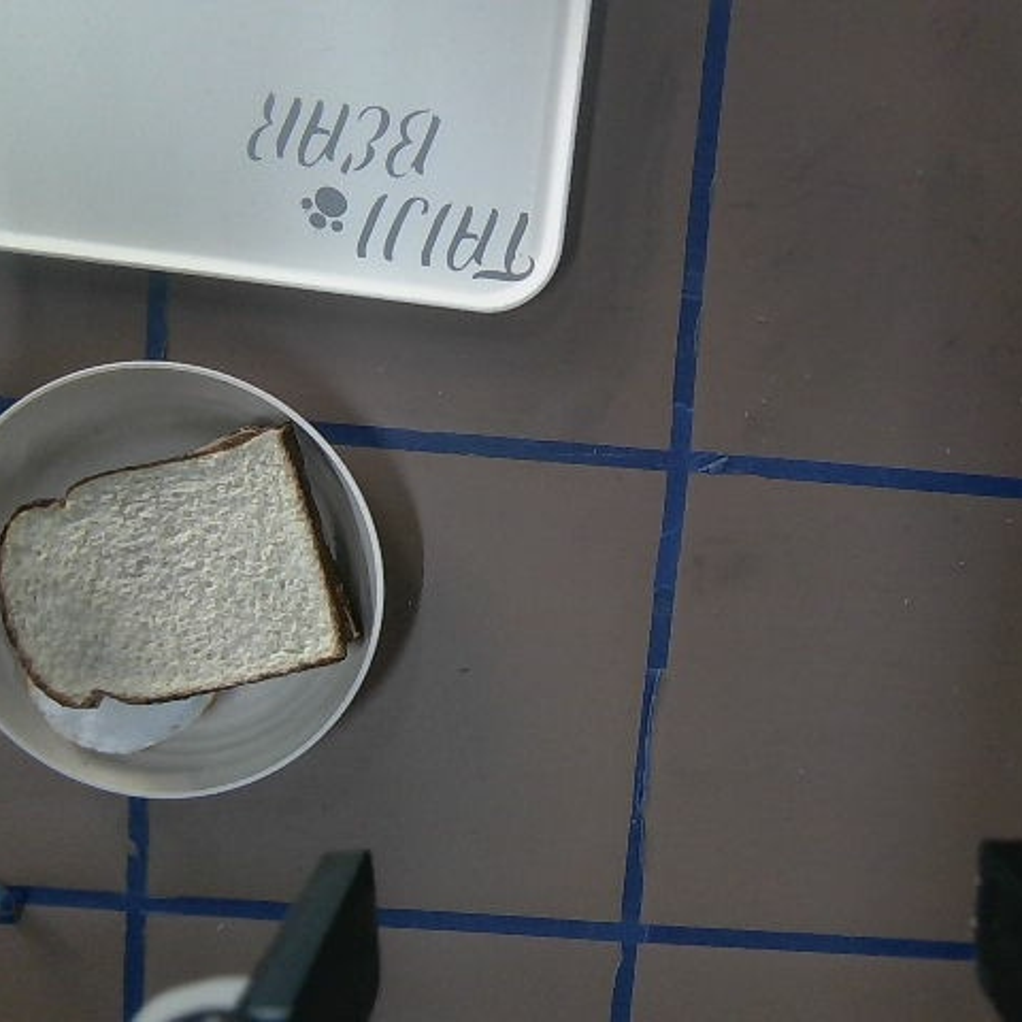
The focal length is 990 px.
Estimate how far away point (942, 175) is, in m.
0.459
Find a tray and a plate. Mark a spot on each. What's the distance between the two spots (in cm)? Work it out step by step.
Tray: pixel (375, 147), depth ≈ 44.6 cm
Plate: pixel (126, 414), depth ≈ 45.0 cm
Difference across the image ≈ 16.5 cm
Depth difference = 45.0 − 44.6 = 0.4 cm
Straight-line distance = √(difference across the image² + depth difference²) = √(16.5² + 0.4²) = 16.5 cm
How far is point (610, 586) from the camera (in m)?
0.477
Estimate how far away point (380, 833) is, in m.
0.489
